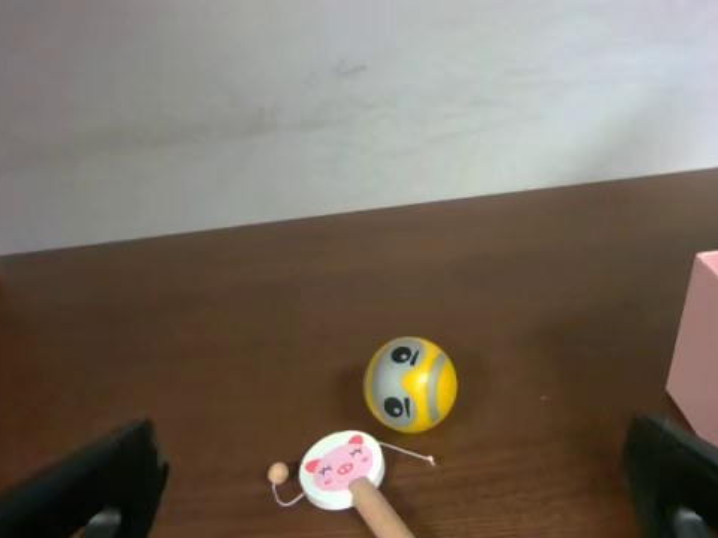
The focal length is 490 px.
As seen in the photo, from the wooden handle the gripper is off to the right.
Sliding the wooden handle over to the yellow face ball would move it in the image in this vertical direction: up.
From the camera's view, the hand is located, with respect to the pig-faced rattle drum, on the right.
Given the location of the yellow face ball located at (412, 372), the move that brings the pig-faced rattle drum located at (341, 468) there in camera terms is 4.1cm to the right, 5.6cm up and 0.1cm forward.
